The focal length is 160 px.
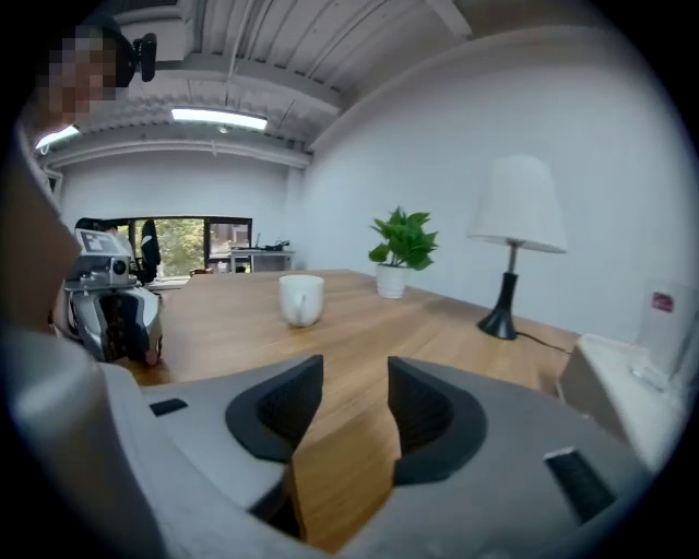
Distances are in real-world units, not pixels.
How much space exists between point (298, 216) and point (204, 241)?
196.6 centimetres

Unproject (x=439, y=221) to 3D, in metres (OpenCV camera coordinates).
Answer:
(0.618, -0.379, 1.010)

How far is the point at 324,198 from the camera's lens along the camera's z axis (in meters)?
2.25

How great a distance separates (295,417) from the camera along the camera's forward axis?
0.235 ft

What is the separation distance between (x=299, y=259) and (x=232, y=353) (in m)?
3.05

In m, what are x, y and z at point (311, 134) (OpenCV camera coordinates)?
(-0.701, -2.689, 2.516)

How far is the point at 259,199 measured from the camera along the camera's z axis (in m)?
3.07

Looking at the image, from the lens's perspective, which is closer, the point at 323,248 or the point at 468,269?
the point at 468,269

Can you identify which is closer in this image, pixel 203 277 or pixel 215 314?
pixel 215 314

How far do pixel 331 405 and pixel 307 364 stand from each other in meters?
0.08

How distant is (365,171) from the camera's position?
154.7 centimetres

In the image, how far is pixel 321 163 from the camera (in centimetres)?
232.3

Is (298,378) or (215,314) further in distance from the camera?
(215,314)

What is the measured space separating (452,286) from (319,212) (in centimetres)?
208.5

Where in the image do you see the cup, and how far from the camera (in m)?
[303, 299], 0.259 m

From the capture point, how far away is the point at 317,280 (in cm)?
32.2

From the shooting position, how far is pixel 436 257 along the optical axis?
1053 mm

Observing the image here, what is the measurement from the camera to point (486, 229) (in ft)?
0.79
